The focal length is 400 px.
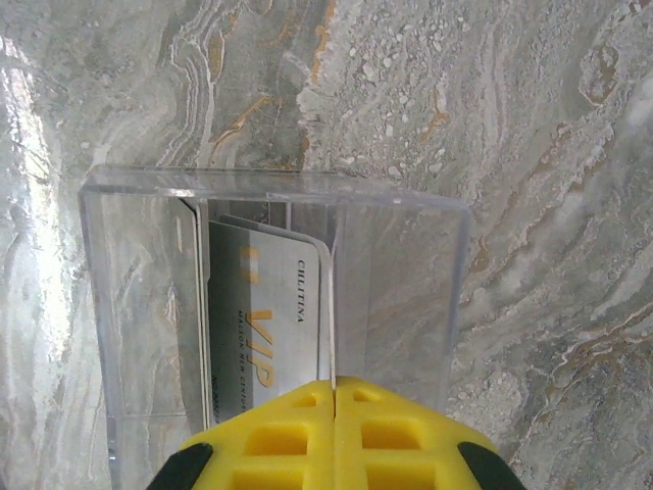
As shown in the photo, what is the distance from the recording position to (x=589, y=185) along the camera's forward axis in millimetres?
168

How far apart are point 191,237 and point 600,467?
23.5 cm

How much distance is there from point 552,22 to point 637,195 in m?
0.082

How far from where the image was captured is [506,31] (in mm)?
149

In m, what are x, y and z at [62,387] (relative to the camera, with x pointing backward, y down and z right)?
(-0.165, 0.059, -0.111)

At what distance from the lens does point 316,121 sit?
15.0 centimetres

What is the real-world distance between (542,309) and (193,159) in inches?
6.41

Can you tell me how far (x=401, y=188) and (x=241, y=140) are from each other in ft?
0.212

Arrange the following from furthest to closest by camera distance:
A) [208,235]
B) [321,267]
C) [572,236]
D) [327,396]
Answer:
[572,236]
[208,235]
[321,267]
[327,396]

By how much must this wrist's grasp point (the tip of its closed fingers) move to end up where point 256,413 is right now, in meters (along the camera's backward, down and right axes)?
(0.020, -0.004, -0.014)

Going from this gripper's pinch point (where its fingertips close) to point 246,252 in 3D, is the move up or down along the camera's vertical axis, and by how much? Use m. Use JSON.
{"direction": "up", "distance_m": 0.033}

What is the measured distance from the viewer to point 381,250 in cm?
16.4

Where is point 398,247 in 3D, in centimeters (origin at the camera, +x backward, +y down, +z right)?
(-16.5, 0.1, 2.9)

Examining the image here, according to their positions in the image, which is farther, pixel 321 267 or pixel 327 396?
pixel 321 267

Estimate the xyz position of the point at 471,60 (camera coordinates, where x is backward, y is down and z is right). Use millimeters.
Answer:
(-150, -70, 55)

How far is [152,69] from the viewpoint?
0.458 feet

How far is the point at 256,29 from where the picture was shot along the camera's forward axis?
0.459ft

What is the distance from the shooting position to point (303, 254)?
103mm

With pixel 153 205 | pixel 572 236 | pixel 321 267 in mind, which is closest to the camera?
pixel 321 267

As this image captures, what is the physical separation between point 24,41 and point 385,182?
13.5 centimetres

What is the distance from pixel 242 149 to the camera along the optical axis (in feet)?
0.490

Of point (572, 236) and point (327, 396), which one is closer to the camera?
point (327, 396)

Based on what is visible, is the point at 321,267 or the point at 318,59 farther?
the point at 318,59

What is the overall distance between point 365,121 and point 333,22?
0.036 meters

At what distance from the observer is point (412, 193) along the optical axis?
159 millimetres

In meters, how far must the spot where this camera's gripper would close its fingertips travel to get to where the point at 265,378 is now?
0.033

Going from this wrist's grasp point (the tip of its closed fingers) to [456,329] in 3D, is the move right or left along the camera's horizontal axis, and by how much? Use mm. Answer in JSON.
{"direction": "right", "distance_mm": 56}
